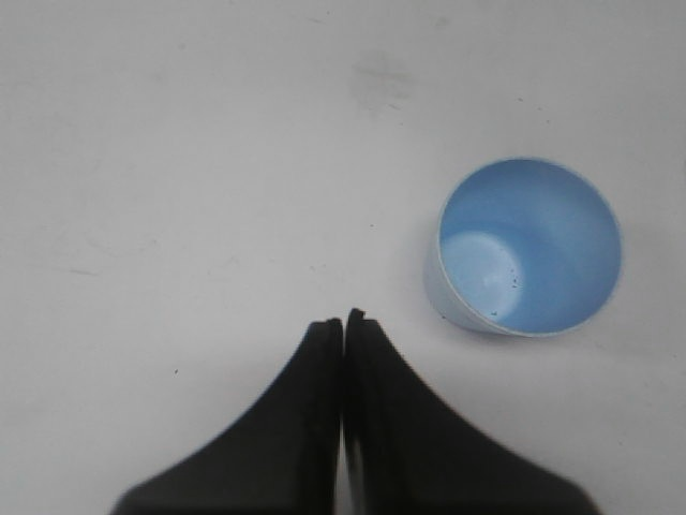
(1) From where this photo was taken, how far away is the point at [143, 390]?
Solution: The depth is 0.268 m.
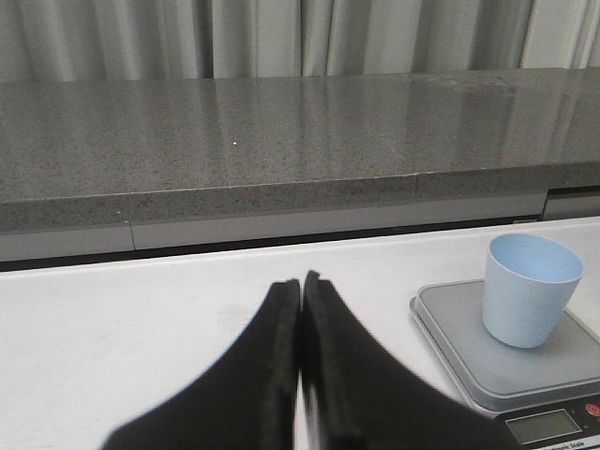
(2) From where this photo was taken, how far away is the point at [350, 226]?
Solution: The depth is 0.639 m.
